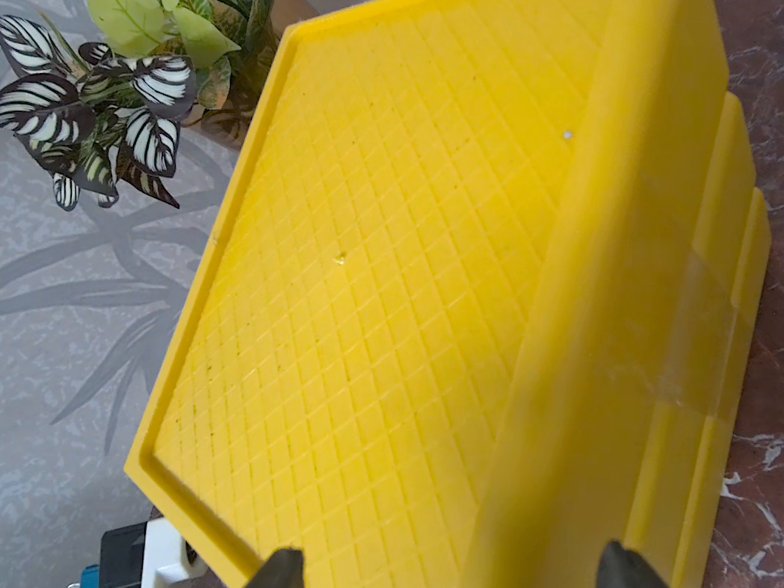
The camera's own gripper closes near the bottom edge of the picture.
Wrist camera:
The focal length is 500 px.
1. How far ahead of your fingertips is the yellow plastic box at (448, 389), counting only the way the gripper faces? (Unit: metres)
0.044
